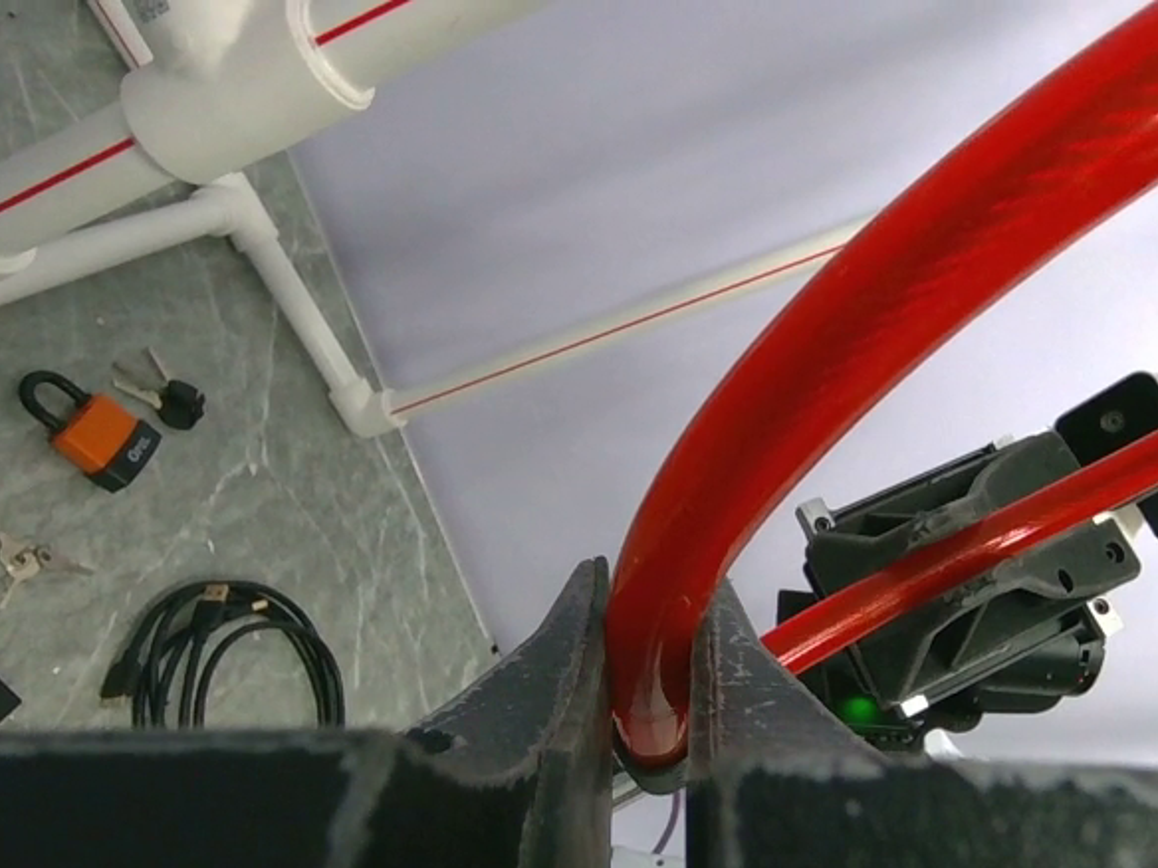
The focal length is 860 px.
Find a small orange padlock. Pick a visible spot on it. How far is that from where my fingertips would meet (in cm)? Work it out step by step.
Where the fingertips would meet: pixel (664, 581), depth ≈ 14.9 cm
Small orange padlock: pixel (110, 444), depth ≈ 48.8 cm
Forward = object depth - fingertip depth = 48.8 - 14.9 = 33.9 cm
Right of the fingertips ≈ -33.3 cm
Down from the fingertips ≈ -3.8 cm
Total distance = √(forward² + right² + down²) = √(33.9² + (-33.3)² + (-3.8)²) = 47.7 cm
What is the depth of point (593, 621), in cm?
11.2
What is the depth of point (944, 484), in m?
0.300
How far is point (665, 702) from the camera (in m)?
0.121
